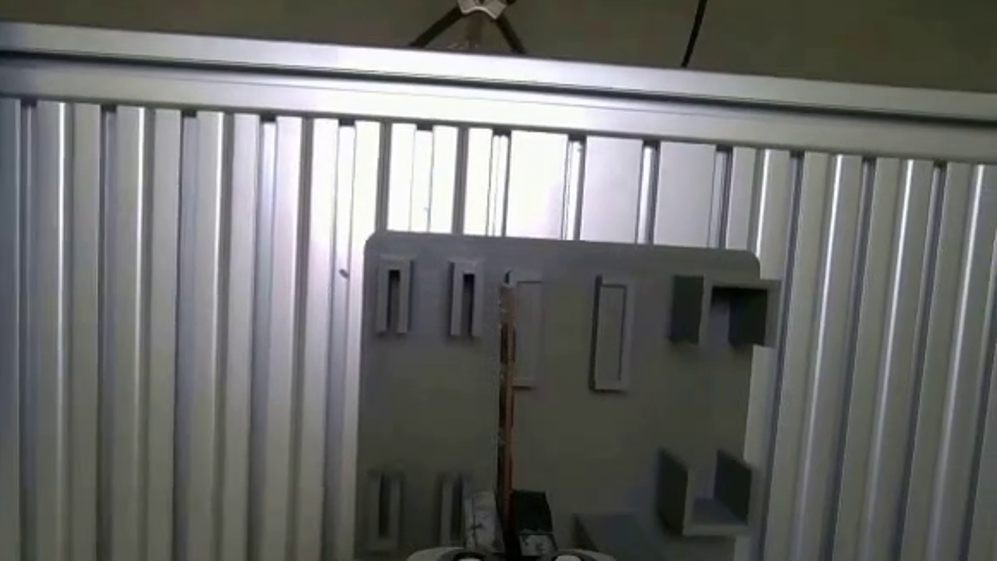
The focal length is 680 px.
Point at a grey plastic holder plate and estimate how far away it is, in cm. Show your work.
Position in the image: (637, 335)
Endpoints: (360, 393), (746, 406)
Apparent size = √((746 − 360)² + (406 − 393)²) = 386 px
Real size ≈ 20.5 cm
Depth = focal length × real size ÷ apparent size = 680 × 20.5 ÷ 386 = 36.1 cm
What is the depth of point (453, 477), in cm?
35.3
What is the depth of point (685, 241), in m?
0.356
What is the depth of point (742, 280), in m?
0.318
